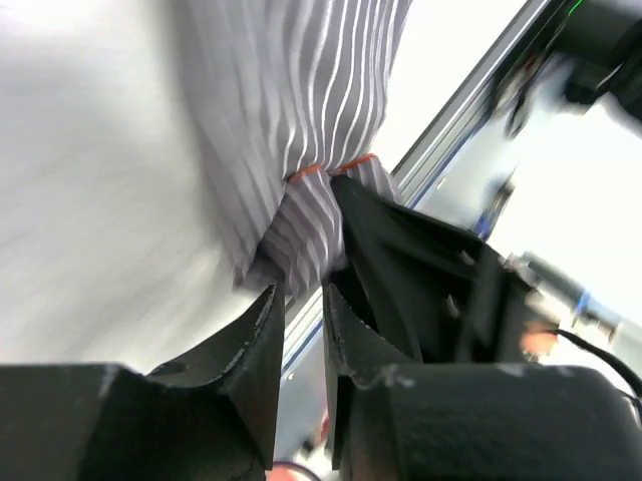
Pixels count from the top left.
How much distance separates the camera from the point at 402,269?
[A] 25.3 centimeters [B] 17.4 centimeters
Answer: [B]
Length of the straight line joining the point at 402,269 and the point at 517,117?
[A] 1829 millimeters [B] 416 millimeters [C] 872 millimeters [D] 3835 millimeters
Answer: [B]
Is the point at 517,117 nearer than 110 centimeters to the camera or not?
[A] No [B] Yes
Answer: [B]
